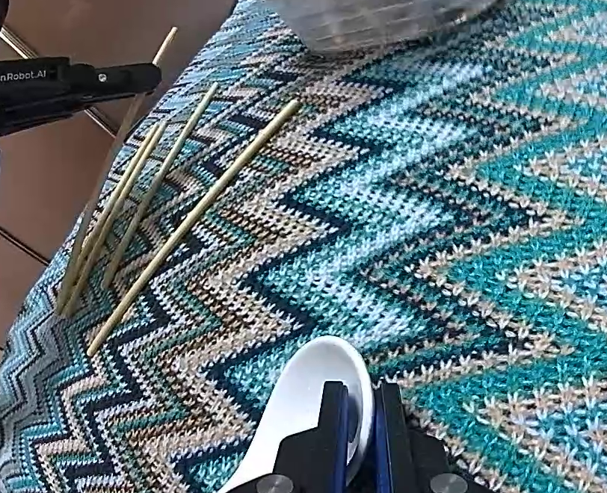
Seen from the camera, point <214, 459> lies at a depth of 6.0 in.
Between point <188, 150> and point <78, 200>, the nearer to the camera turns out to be point <188, 150>.
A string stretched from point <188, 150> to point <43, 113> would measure 4.7 in.
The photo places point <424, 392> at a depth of 4.8 in.
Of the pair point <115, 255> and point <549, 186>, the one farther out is point <115, 255>.
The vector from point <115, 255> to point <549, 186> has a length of 10.5 in.
